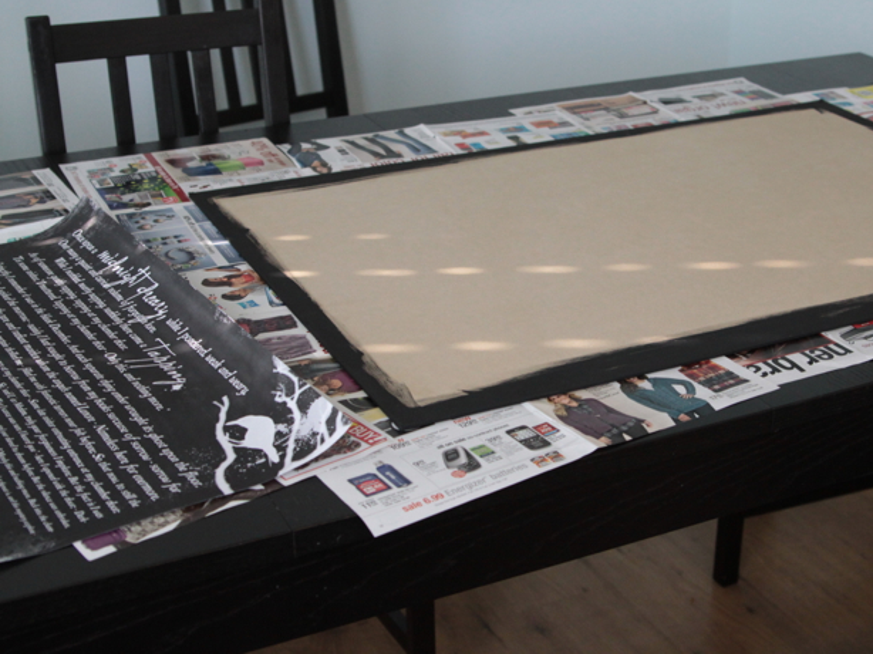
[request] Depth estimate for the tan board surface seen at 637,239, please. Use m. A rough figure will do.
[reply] 2.0
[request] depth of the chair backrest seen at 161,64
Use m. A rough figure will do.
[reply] 2.4
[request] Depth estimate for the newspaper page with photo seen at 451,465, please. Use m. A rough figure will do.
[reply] 1.6
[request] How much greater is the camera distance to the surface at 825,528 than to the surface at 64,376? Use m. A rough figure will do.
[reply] 1.0
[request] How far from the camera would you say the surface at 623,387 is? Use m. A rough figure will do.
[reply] 1.8
